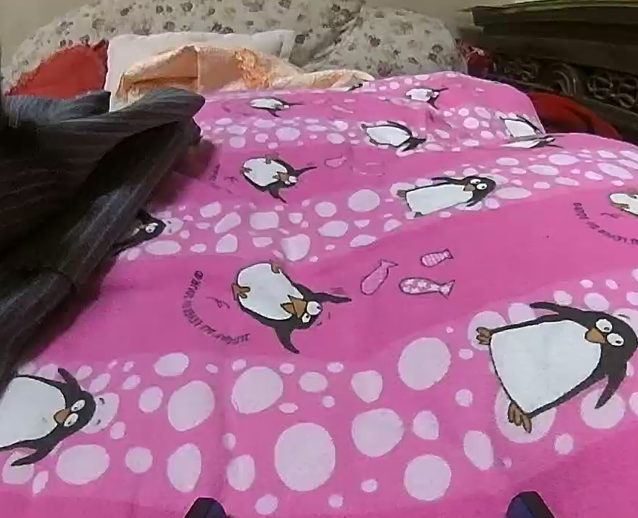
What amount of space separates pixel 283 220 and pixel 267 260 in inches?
1.60

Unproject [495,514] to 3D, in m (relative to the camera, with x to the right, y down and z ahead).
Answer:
(0.041, 0.057, 0.087)

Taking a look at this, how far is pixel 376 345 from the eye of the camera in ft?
0.507

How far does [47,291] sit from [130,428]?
0.090 meters

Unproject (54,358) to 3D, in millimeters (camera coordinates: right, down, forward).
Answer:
(-110, 34, 164)

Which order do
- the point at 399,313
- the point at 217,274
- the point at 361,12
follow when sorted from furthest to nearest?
1. the point at 361,12
2. the point at 217,274
3. the point at 399,313

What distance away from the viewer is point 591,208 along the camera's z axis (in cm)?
19.1

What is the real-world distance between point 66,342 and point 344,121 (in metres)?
0.284

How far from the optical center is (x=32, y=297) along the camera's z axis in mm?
178

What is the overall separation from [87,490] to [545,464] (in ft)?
0.413

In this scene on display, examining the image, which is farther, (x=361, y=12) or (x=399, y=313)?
(x=361, y=12)

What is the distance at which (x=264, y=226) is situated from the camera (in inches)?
9.66

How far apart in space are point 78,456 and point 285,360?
0.255ft

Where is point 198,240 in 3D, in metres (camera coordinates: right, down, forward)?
(-0.062, -0.011, 0.235)

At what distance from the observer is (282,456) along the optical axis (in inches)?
4.54

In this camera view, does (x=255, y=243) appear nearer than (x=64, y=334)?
No

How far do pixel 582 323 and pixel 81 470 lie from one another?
164mm

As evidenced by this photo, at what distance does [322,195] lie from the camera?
0.273 meters

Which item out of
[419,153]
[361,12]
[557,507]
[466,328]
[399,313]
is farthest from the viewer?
[361,12]

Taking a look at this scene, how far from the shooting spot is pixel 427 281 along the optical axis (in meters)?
0.180

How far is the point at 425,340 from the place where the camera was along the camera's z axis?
0.486 ft

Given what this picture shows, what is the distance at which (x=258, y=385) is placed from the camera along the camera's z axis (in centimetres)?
14.4

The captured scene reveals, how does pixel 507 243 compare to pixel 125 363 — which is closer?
pixel 125 363
